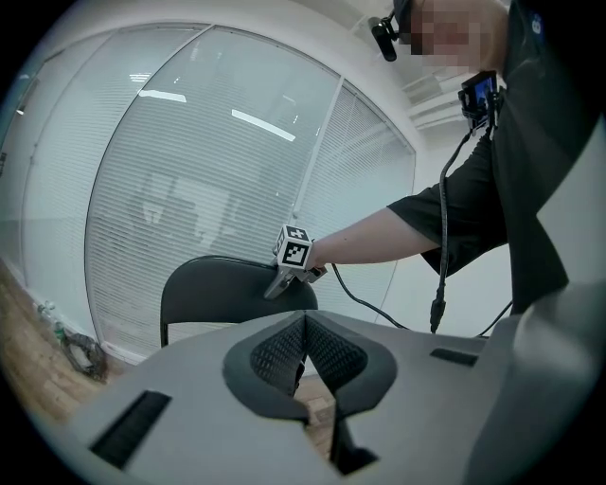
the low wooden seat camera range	Not in frame.
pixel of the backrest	[222, 284]
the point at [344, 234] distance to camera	32.1 cm.
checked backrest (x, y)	No checked backrest visible.
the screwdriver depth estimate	Not in frame.
